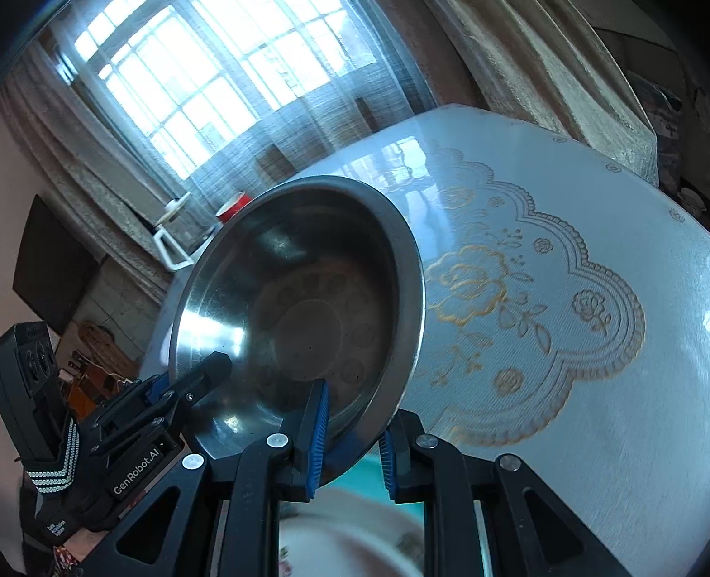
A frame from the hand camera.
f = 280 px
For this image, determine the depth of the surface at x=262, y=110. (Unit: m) Around 0.912m.
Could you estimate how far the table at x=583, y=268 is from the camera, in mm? About 184mm from the camera.
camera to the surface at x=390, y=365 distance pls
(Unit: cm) 9.3cm.
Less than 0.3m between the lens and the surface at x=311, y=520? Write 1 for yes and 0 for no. 1
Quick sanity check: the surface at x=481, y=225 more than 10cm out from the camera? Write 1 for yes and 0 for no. 1
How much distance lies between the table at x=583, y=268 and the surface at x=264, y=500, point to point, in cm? They're about 27.1cm apart.
